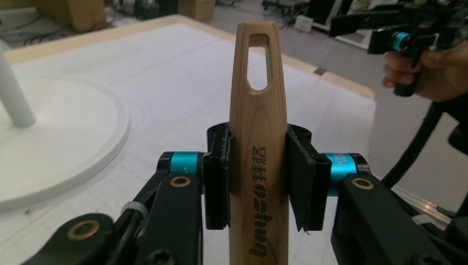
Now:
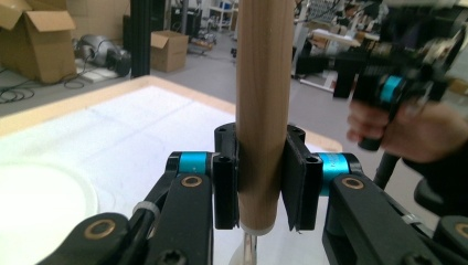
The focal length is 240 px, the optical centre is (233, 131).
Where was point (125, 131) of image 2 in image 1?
[154, 61]
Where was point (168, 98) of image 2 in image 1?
[196, 35]
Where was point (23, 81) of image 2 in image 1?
[58, 28]
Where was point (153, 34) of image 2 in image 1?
out of view
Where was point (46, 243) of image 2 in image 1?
[87, 140]
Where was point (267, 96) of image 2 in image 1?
moved
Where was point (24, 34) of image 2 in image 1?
out of view
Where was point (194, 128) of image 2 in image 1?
[221, 63]
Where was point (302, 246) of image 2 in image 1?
hidden
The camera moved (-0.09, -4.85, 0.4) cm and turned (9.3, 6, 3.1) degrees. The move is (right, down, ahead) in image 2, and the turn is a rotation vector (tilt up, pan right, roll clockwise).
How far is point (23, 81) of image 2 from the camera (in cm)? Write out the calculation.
Match in image 1: (58, 28)
Lens distortion: small
With the camera's turn undone = (58, 28) rotated by (-9.3, -6, -3.1) degrees = (23, 75)
Shift in y = 75 - 81 = -6 px, too small to triangulate
Depth ≈ 176.0 cm
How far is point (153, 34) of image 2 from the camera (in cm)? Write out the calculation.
Match in image 1: out of view, so can't triangulate
Depth ≈ 236.9 cm
